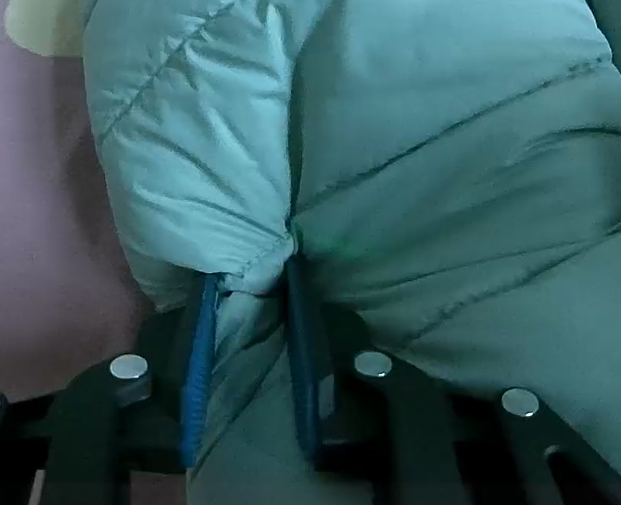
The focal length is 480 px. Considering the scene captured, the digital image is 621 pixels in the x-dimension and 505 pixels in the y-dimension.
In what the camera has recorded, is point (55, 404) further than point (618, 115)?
No

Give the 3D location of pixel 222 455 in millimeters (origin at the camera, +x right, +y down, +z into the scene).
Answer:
(-17, 44, 95)

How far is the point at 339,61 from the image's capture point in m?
0.095

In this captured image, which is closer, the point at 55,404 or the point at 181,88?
the point at 55,404

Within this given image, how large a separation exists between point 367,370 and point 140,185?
64 mm

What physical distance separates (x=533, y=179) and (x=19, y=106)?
184 mm

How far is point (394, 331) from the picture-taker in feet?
0.315

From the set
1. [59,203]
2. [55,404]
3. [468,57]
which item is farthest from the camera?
[59,203]

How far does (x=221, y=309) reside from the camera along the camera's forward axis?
0.105 m

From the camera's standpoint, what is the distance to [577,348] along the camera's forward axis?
78 mm

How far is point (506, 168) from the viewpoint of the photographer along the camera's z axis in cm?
9.5

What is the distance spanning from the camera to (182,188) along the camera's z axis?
104mm

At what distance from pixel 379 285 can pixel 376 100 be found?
39 millimetres

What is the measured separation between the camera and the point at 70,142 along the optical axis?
0.158 m

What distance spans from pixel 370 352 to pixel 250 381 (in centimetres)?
3.1

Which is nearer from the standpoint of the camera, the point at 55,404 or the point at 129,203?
the point at 55,404

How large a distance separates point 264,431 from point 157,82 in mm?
77

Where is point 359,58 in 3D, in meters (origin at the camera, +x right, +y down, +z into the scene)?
(0.011, -0.040, 0.094)

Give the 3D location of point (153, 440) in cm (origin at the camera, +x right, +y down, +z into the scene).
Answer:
(-2.3, 3.0, 6.8)

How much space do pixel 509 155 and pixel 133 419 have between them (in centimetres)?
8.8

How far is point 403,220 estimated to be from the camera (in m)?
0.100

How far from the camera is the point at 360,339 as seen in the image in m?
0.087

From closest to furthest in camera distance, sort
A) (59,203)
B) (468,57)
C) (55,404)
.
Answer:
(55,404)
(468,57)
(59,203)
